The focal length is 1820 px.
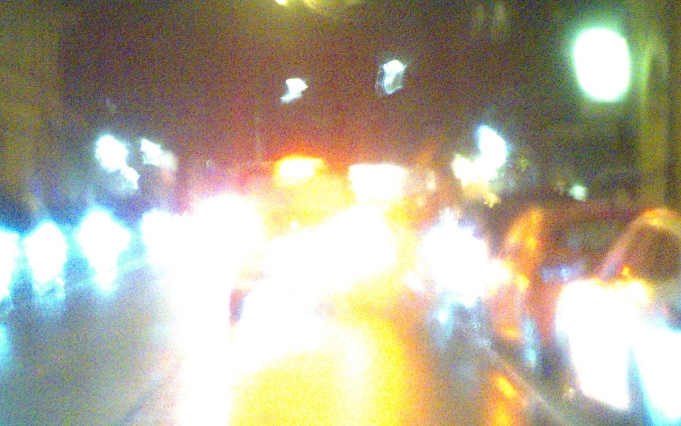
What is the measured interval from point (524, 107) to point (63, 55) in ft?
52.1

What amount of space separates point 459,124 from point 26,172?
1869 centimetres

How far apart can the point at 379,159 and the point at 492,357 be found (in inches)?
2317

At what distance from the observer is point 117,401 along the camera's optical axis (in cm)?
1417

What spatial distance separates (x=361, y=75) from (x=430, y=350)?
2311 inches

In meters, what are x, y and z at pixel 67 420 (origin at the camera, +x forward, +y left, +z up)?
(13.28, 2.00, -1.50)

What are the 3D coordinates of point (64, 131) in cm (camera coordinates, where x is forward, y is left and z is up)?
(6178, 937, 274)

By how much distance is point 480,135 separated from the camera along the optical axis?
6776cm

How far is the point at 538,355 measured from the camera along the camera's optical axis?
15.6 metres

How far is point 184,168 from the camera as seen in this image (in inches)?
2575

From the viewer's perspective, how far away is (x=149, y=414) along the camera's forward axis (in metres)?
13.7

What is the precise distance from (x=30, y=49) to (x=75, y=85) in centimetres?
776

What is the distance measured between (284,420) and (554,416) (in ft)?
6.43

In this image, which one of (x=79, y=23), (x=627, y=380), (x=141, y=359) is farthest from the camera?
(x=79, y=23)

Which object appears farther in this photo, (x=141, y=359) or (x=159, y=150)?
(x=159, y=150)

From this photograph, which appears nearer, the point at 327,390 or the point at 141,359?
the point at 327,390

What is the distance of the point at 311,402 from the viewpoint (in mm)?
14189

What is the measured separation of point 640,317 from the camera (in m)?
11.2

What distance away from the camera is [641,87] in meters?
32.2

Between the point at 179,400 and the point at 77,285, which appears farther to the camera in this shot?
the point at 77,285

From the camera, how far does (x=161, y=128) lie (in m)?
78.4

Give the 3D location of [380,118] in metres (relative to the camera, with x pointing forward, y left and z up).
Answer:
(76.84, -1.68, 3.94)

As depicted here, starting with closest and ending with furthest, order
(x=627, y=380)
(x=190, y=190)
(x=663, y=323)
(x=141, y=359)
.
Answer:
(x=663, y=323), (x=627, y=380), (x=141, y=359), (x=190, y=190)
